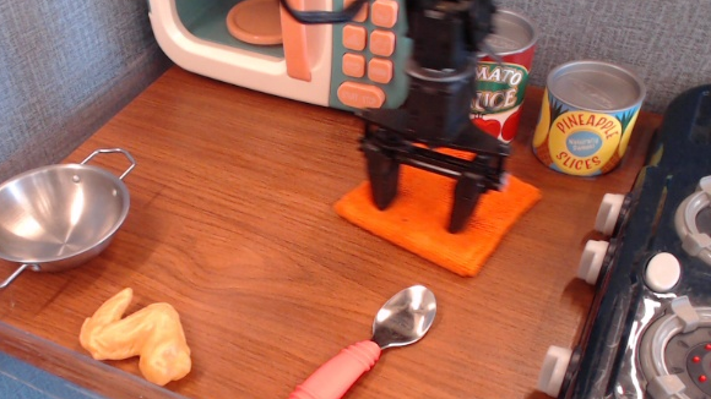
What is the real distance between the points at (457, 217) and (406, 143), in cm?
6.0
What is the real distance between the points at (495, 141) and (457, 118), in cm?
2.8
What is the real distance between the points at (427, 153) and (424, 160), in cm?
0.5
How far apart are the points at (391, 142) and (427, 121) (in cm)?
4.2
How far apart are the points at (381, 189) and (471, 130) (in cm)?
7.3
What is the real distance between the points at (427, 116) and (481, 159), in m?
0.044
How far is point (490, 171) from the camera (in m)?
0.469
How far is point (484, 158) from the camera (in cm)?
46.8
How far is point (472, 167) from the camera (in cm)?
46.7
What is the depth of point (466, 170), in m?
0.466
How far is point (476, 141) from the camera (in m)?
0.463
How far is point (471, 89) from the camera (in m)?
0.474
